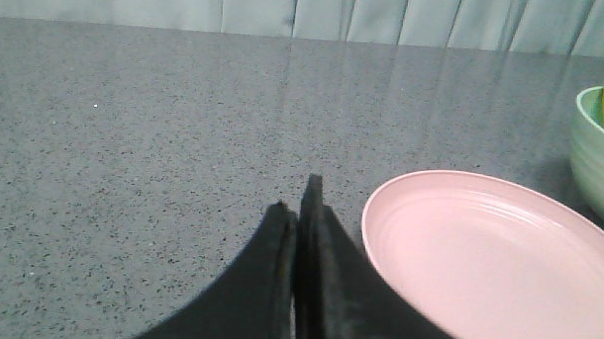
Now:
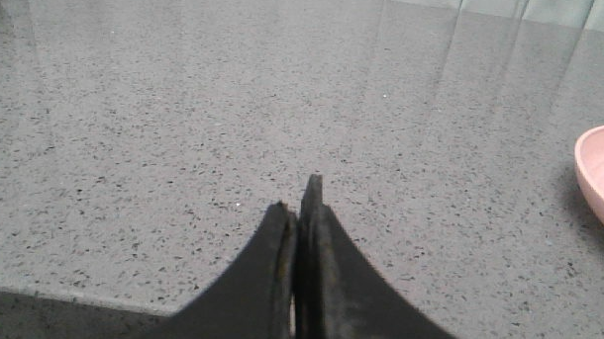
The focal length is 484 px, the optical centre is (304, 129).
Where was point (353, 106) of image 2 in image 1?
[185, 185]
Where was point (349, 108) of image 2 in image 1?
[180, 189]
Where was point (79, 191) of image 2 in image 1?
out of view
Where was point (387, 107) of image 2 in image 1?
[217, 179]
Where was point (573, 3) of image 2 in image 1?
[388, 22]
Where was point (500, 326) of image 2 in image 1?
out of view
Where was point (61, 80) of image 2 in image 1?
out of view
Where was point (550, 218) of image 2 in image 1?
hidden
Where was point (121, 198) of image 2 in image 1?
out of view
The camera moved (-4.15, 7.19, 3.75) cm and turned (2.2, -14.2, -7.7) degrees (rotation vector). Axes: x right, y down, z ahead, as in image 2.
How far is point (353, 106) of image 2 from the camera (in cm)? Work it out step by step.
Match in image 1: (185, 185)
Lens distortion: small
With the camera's turn undone = (185, 185) rotated by (-2.2, 14.2, 7.7) degrees = (299, 194)
Shift in y = 194 − 106 = 88 px
Pixels from centre = 194 − 129 = 65 px
Depth = (focal length × move down − pixels from centre × move ahead) ÷ shift = (484 × 7.19 − 65 × 3.75) ÷ 88 = (3479.96 − 243.75) ÷ 88 = 3236.21 ÷ 88 = 36.8 cm
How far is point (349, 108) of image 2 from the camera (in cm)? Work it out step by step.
Match in image 1: (180, 189)
Lens distortion: small
With the camera's turn undone = (180, 189) rotated by (-2.2, 14.2, 7.7) degrees = (294, 197)
Shift in y = 197 − 108 = 89 px
Pixels from centre = 197 − 129 = 68 px
Depth = (focal length × move down − pixels from centre × move ahead) ÷ shift = (484 × 7.19 − 68 × 3.75) ÷ 89 = (3479.96 − 255) ÷ 89 = 3224.96 ÷ 89 = 36.2 cm
